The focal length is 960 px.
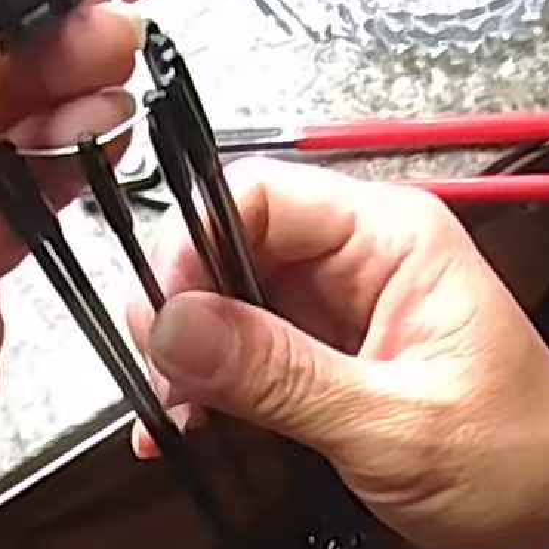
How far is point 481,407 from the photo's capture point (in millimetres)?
188

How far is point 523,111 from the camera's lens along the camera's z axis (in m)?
0.40

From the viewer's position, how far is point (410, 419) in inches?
7.12

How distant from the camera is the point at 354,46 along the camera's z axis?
423 millimetres

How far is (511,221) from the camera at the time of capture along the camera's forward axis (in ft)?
3.89

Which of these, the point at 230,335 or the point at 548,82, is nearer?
the point at 230,335

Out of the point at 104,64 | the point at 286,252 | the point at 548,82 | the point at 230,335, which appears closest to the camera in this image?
the point at 104,64

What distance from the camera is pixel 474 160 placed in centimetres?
39.4

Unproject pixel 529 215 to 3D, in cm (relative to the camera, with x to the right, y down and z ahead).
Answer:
(31.7, -7.4, 117.3)

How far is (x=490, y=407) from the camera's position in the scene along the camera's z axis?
189 millimetres

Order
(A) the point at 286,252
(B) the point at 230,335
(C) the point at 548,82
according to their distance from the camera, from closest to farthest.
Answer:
1. (B) the point at 230,335
2. (A) the point at 286,252
3. (C) the point at 548,82

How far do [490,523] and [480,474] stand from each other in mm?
12

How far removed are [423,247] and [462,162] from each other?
0.21 metres

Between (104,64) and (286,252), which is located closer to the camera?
(104,64)

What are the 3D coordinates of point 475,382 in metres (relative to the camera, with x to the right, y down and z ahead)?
(0.040, 0.022, 0.189)

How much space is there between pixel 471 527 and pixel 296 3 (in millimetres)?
301

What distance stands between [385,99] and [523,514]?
0.25 m

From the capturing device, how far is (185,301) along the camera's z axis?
17.2 centimetres

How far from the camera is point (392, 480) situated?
0.18 m

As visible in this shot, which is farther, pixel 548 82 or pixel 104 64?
pixel 548 82

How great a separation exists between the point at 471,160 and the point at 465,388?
0.22 m

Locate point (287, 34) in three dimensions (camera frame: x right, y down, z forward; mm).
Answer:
(6, -107, 429)
